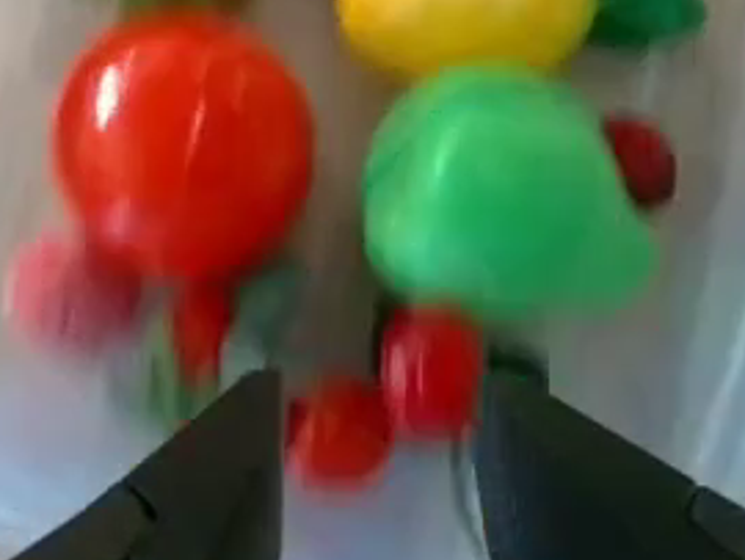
> Edge to edge, how wide is the red ball @ x=180, y=117?
51mm
> distance from camera to the tiny red berry @ x=340, y=428?
184mm
